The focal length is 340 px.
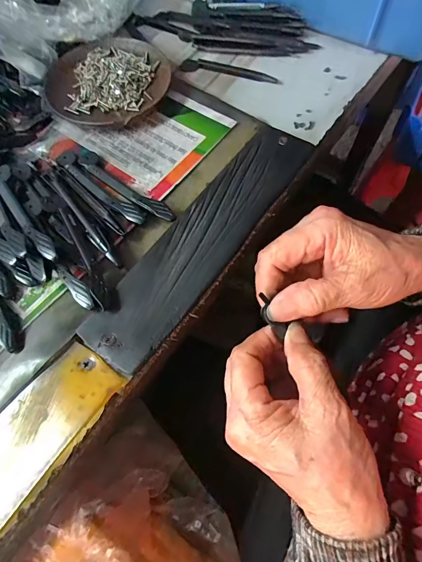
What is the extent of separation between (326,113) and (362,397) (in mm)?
254

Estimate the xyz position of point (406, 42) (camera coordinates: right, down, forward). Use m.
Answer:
(0.185, -0.225, 0.321)

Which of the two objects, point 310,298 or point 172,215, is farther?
point 172,215

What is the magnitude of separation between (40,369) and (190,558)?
1.161 feet

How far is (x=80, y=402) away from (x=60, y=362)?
30 mm

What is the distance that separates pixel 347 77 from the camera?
332mm

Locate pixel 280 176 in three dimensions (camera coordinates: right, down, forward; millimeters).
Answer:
(55, -83, 269)

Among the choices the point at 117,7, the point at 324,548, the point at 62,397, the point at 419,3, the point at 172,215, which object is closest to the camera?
the point at 324,548

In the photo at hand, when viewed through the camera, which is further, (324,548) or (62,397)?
(62,397)

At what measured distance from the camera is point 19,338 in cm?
22.2

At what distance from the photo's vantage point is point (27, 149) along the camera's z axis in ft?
0.965

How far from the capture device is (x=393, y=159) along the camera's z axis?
1.544 feet

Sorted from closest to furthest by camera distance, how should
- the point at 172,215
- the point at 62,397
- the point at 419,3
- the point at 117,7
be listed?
the point at 62,397 → the point at 172,215 → the point at 419,3 → the point at 117,7

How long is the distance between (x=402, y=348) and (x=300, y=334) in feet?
0.425

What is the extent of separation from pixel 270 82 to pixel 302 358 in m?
0.271

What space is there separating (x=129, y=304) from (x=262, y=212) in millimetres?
118

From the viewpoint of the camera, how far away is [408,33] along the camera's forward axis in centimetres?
31.2

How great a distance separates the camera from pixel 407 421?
0.230m

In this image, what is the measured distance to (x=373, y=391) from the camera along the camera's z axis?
282mm

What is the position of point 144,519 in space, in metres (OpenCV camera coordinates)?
(-0.067, 0.239, 0.340)

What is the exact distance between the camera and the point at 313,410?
0.182 metres

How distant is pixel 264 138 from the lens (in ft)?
0.937

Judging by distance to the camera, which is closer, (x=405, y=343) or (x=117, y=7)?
(x=405, y=343)
